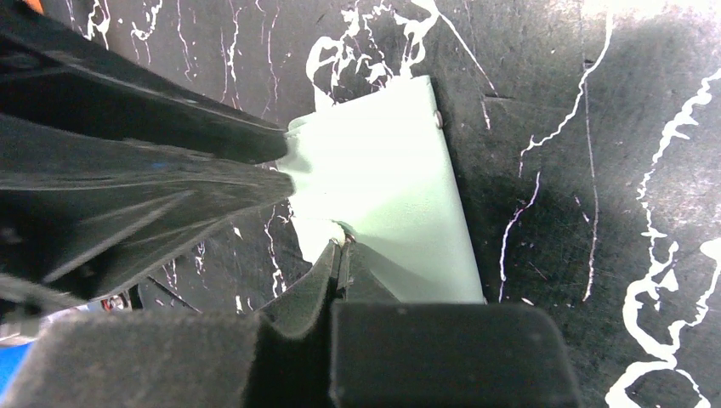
<question>closer one? pixel (270, 91) / pixel (688, 42)
Tell me briefly.</question>
<answer>Looks like pixel (688, 42).</answer>
<question>closer one? pixel (461, 278) / pixel (543, 31)
Tell me briefly.</question>
<answer>Looks like pixel (543, 31).</answer>
<question>What's the range from the camera to pixel (106, 227)? No need to be exact. Tell me briefly.</question>
<answer>About 109 millimetres.</answer>
<question>How far does pixel (47, 305) lie from the point of view of this shot? No need to be exact. Tell me briefly.</question>
<answer>About 114 millimetres.</answer>
<question>Estimate how far from the lens pixel (92, 227) is. No need to be exact. Answer in a sentence.</question>
<answer>Pixel (92, 227) sits about 108 millimetres away.</answer>
